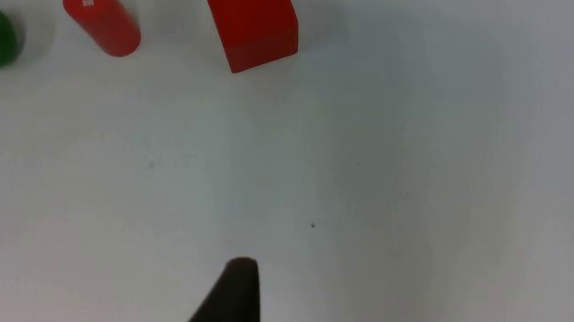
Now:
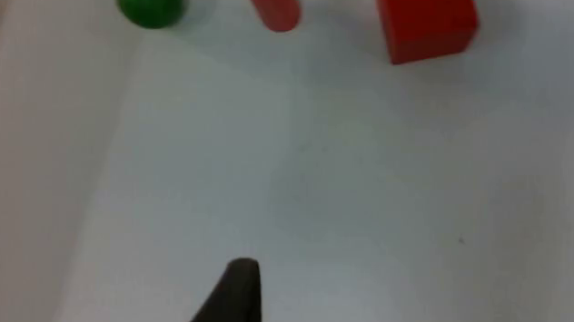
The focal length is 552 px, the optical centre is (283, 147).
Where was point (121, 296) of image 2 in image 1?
out of view
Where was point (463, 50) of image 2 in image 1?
[296, 51]
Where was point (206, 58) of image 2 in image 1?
[49, 91]
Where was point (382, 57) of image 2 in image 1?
[224, 68]
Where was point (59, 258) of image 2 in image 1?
out of view
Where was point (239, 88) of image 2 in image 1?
[86, 116]
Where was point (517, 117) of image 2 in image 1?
[353, 106]
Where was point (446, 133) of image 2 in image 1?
[292, 130]
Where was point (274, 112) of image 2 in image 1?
[125, 134]
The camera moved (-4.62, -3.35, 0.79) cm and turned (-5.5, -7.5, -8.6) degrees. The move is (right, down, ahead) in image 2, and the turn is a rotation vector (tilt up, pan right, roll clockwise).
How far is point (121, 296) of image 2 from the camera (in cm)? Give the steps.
Same point in image 1: out of view, so can't triangulate
Depth ~ 36.8 cm
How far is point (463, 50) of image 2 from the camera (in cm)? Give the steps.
Same point in image 1: (296, 51)
Lens distortion: small
Corrected for the turn = (296, 51) rotated by (5.5, 7.5, 8.6) degrees = (389, 2)
Parallax in x = 389 - 463 = -74 px
Pixels from centre = 389 - 283 = 106 px
Depth = (focal length * move right - pixels from centre * move ahead) / parallax = (552 * (-4.62) - 106 * 0.79) / (-74) = (-2550.24 - 83.74) / (-74) = -2633.98 / (-74) = 35.6 cm
